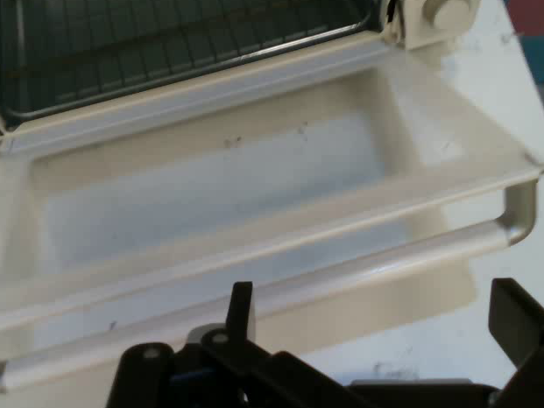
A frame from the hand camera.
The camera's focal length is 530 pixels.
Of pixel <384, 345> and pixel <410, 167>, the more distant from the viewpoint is pixel <410, 167>.
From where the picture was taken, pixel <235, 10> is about 55.2 centimetres away.
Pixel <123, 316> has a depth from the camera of 45.2 centimetres.
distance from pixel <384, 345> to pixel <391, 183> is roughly 15.1 centimetres
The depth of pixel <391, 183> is 33.2 centimetres.
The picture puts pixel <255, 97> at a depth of 48.8 centimetres.
